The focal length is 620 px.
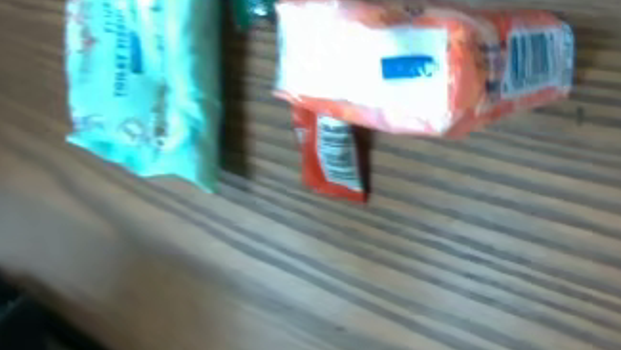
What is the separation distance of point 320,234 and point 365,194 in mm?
33

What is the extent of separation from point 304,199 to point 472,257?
0.254 feet

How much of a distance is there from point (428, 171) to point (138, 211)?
0.19m

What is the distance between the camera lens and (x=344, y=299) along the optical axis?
267 mm

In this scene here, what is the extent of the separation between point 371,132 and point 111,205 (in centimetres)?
19.5

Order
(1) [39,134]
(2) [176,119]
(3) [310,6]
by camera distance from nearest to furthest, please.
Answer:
1. (3) [310,6]
2. (2) [176,119]
3. (1) [39,134]

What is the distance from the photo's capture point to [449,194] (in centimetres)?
21.9

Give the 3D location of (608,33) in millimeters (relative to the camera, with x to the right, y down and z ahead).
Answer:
(85, -40, 170)

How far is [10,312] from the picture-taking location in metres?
0.09

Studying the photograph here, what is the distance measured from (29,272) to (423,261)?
1.111 ft

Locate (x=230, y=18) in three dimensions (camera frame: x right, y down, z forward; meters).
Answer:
(-0.034, -0.068, 0.265)

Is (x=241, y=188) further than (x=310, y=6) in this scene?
Yes

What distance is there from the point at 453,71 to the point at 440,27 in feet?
0.03

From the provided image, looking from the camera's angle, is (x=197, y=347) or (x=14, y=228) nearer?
(x=197, y=347)

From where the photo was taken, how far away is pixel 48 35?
1.203 feet

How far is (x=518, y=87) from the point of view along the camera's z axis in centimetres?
14.9

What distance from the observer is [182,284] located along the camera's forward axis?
1.121 ft

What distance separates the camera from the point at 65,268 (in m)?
0.43

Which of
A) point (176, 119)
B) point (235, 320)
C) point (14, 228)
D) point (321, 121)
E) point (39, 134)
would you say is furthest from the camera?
point (14, 228)

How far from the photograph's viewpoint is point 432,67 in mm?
131

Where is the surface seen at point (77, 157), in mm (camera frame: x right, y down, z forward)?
(-139, -11, 380)

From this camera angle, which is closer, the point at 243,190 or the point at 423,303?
the point at 423,303

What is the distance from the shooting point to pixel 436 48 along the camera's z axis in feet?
0.43
